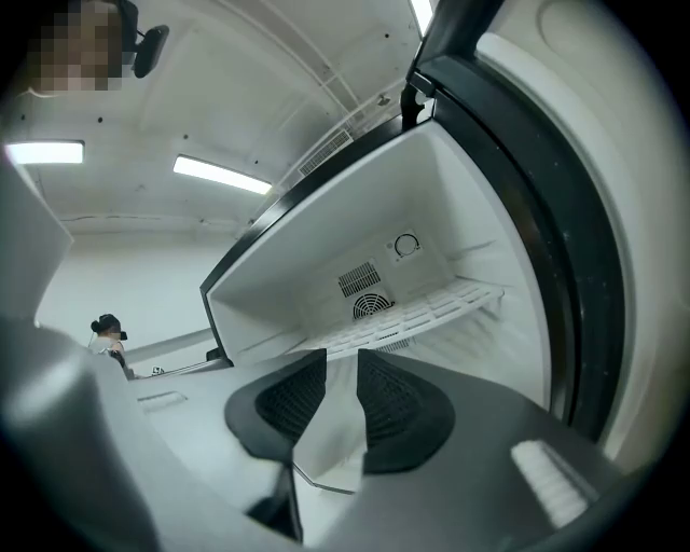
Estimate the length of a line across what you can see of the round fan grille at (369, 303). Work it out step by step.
True size ≈ 6.7 cm
Edge pixels: (354, 310), (384, 297)
Size in pixels = √((384 - 354)² + (310 - 297)²) = 33 px
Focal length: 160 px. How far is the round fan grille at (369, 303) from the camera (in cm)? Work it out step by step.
Distance = focal length × true size / size in pixels = 160 × 6.7 / 33 = 32.5 cm
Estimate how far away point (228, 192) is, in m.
2.179
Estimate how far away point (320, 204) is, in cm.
15.4
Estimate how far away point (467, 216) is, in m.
0.130
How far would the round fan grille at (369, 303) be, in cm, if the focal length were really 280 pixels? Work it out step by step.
Distance = focal length × true size / size in pixels = 280 × 6.7 / 33 = 56.8 cm
